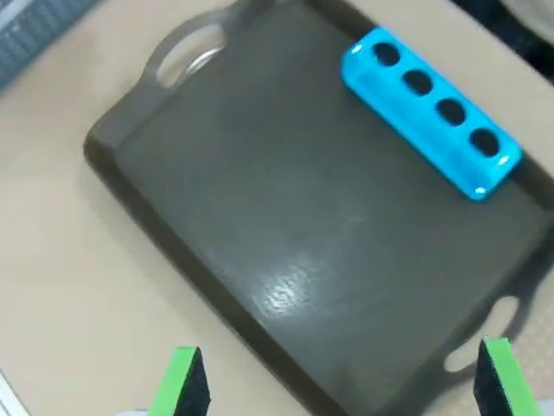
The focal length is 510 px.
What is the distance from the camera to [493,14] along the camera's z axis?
54.7 cm

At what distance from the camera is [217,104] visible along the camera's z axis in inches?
19.11

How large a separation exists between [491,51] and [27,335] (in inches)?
21.46

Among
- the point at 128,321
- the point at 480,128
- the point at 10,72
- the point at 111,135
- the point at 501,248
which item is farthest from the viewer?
the point at 10,72

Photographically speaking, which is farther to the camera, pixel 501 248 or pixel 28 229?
pixel 28 229

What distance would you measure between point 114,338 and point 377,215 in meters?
0.26

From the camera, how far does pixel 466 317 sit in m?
0.41

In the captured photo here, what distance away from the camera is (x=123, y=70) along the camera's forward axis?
517mm

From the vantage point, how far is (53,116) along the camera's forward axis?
1.688 feet

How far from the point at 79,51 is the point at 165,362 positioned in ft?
1.15

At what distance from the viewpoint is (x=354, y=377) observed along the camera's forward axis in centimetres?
40.6

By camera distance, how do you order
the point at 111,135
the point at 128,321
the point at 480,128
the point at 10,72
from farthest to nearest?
the point at 10,72, the point at 111,135, the point at 128,321, the point at 480,128

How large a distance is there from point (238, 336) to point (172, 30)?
0.33 metres

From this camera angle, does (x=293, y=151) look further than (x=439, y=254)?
Yes

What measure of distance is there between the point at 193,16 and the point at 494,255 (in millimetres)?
391

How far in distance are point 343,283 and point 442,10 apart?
0.30m

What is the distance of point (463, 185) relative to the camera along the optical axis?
0.42 m

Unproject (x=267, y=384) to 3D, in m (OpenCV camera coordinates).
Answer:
(-0.010, 0.150, 0.418)

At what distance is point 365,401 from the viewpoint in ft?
1.31

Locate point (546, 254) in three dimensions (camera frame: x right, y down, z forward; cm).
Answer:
(23.2, 4.0, 39.8)

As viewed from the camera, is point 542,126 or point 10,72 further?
point 10,72

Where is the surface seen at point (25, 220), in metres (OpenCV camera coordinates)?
(-0.262, 0.013, 0.487)

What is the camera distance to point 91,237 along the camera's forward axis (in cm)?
47.2
